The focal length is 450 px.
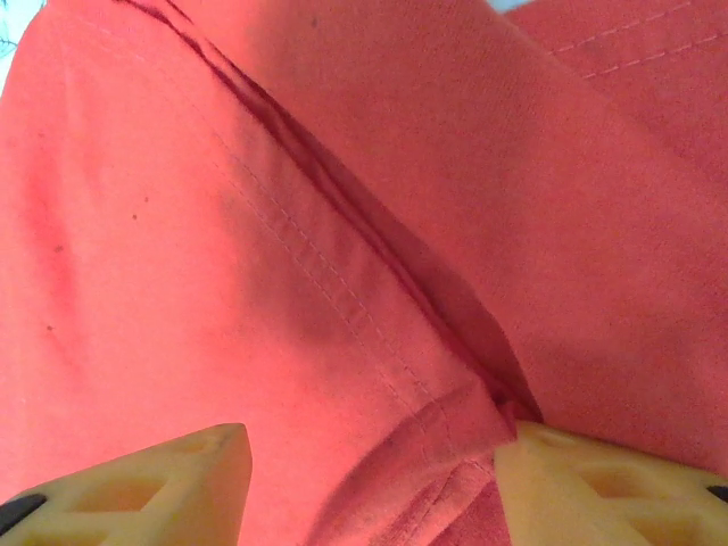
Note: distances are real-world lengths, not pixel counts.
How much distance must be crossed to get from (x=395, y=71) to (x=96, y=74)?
9.8 cm

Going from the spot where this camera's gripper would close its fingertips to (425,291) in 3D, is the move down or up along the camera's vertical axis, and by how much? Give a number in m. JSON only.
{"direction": "up", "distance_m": 0.032}

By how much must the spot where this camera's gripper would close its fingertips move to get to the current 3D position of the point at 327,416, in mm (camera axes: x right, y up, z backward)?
(-11, 2, -10)

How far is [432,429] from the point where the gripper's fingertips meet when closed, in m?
0.013

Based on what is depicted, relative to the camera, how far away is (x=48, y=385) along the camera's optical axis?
155 millimetres

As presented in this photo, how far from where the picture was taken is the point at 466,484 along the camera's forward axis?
90 millimetres

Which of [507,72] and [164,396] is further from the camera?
[164,396]

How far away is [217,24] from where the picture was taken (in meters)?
0.105

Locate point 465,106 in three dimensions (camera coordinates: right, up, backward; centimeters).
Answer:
(1.8, 3.1, -8.3)

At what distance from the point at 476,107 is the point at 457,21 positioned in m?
0.016

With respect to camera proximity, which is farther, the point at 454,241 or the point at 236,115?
the point at 236,115

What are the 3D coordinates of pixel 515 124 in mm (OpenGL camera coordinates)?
(27, 27, -80)

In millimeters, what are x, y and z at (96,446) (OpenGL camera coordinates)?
(-92, -59, -150)

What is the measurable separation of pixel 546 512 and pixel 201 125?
11.3 centimetres

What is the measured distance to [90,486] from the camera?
0.066 metres

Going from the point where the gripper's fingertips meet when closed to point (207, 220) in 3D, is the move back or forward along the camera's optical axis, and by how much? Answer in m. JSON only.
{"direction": "forward", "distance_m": 0.025}

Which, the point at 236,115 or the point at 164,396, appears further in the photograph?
the point at 164,396

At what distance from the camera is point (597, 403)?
7.8 centimetres

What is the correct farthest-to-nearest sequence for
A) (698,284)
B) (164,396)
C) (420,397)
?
(164,396), (420,397), (698,284)

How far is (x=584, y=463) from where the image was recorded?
71 mm

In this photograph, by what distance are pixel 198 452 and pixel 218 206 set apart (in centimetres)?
6.3

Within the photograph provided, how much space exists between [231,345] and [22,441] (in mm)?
110

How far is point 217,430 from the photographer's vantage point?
0.280ft

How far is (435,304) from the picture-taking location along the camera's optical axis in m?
0.093

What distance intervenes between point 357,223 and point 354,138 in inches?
0.72

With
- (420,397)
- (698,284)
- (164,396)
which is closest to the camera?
(698,284)

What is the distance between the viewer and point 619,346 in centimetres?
7.5
